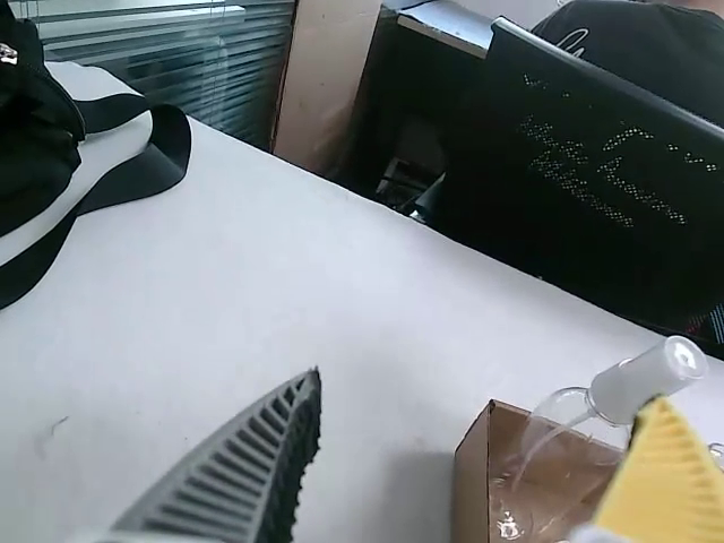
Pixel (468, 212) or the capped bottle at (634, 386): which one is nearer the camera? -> the capped bottle at (634, 386)
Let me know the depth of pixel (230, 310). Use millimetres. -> 369 millimeters
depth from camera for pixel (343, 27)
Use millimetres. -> 1341 millimeters
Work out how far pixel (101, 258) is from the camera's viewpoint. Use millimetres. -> 372 millimeters
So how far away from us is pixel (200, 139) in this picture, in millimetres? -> 553 millimeters
